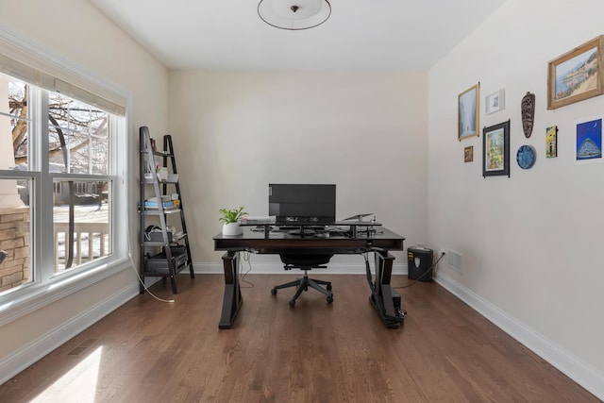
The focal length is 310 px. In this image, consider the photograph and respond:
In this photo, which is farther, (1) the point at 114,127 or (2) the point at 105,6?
(1) the point at 114,127

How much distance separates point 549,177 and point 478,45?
1.57 meters

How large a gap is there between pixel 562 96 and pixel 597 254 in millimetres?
1020

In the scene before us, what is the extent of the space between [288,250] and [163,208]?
1.58 metres

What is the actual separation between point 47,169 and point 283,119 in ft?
8.58

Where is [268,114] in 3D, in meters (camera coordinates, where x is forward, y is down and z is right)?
(4.14, -1.16, -0.45)

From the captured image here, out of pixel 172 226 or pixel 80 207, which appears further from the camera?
pixel 172 226

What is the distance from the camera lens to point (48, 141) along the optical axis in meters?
2.26

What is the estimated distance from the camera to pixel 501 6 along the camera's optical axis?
262cm

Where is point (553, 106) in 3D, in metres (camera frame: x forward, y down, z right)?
(2.09, -0.64, 1.69)

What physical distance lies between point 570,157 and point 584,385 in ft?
4.51

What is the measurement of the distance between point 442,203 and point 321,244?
195 centimetres

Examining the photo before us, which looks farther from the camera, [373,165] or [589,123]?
[373,165]

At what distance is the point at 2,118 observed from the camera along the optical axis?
6.39ft

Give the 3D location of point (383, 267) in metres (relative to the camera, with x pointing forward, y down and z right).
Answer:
(2.72, 0.58, 0.72)

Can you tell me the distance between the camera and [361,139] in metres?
4.15

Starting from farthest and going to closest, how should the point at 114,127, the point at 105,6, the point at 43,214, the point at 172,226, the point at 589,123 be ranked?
the point at 172,226 > the point at 114,127 > the point at 105,6 > the point at 43,214 > the point at 589,123

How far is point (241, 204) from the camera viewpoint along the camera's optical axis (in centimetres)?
416

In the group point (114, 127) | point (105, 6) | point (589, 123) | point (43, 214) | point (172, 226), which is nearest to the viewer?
point (589, 123)

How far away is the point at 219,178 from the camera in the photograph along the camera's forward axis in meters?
4.14

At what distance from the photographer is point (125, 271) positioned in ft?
10.5

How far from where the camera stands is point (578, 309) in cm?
192

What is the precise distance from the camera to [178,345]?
2275 mm
